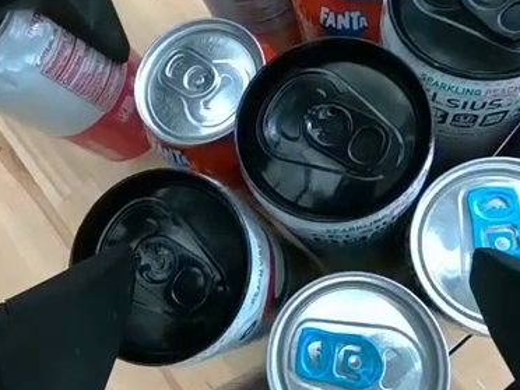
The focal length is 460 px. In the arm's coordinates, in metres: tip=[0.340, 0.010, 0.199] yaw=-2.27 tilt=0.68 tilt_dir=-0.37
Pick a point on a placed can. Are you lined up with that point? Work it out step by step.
Placed can: at (357, 355)
Where the gripper would land if lowered straight down: (332, 273)
Gap right in the picture ≈ 0.006 m
Gap up in the picture ≈ -0.024 m
Picture right, in the arm's axes = (cos(yaw), sin(yaw)) = (cos(-2.27), sin(-2.27)) = (-0.644, -0.765)
Picture up, in the arm's axes = (-sin(yaw), cos(yaw)) = (0.765, -0.644)
Move = gap right · picture right + gap up · picture up = 0.006 · (-0.644, -0.765) + (-0.024) · (0.765, -0.644) = (-0.022, 0.011) m
Target = tip + move = (0.340, 0.010) + (-0.022, 0.011) = (0.318, 0.021) m
Distance to move = √((-0.022)² + 0.011²) = 0.025 m
Lined up (within 0.02 m)? 0.025 ≥ 0.02, so no
